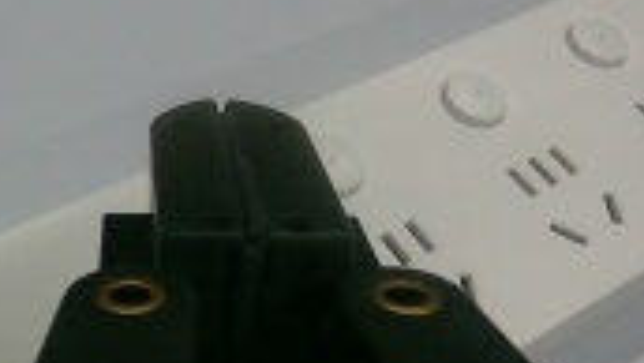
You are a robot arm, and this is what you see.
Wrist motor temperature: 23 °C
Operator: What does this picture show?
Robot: A dark gripper with two brass-coloured rings is in front of a white power strip with sockets and round buttons, on a plain greyish surface.
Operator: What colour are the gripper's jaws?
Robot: The gripper's jaws are black.
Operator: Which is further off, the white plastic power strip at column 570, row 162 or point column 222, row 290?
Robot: white plastic power strip at column 570, row 162
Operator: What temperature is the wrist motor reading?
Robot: 23 °C
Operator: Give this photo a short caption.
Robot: Gripper above a power strip
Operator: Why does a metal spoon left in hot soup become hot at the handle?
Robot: Metal conducts heat well, so heat travels from the soup along the spoon to the handle.
